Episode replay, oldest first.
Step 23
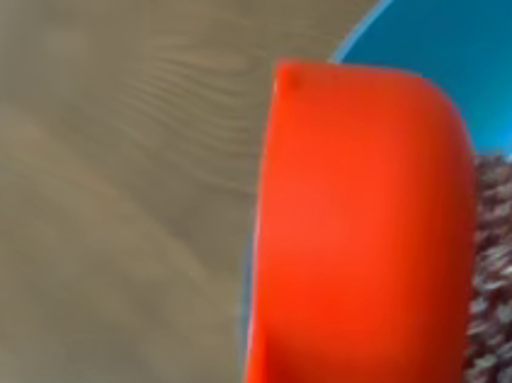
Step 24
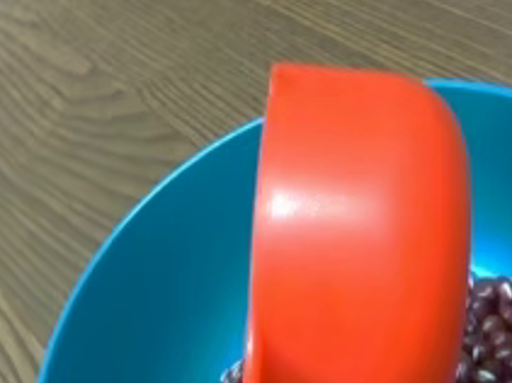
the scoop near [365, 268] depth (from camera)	9.9cm
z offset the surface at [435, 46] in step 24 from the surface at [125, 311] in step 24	14.9cm
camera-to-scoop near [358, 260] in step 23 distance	9.7cm
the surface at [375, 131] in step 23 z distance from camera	10.5cm
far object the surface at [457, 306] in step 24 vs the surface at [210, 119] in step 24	The surface at [210, 119] in step 24
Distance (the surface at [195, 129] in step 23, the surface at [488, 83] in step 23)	29.8cm
